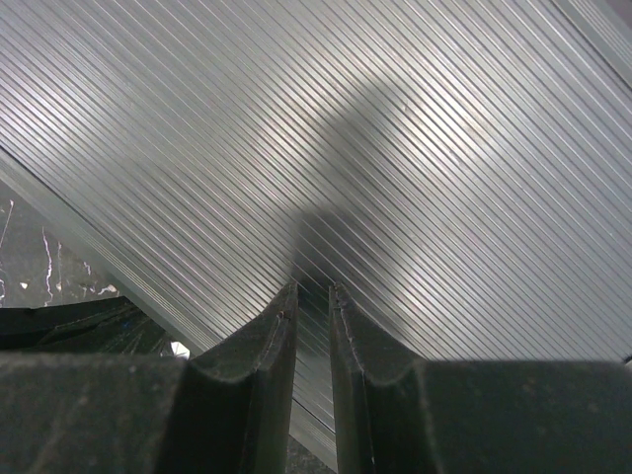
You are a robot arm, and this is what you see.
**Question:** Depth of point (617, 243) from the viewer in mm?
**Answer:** ~136 mm.

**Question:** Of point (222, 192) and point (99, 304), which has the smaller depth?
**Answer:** Point (222, 192).

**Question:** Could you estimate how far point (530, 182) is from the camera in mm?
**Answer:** ~133 mm.

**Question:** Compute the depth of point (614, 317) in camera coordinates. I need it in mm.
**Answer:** ~143 mm.

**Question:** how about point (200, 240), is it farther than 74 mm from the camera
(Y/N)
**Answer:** Y.

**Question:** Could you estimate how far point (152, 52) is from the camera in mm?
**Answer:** ~134 mm.

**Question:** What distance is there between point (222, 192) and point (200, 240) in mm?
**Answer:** ~21 mm.

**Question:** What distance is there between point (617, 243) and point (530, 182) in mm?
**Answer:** ~39 mm.

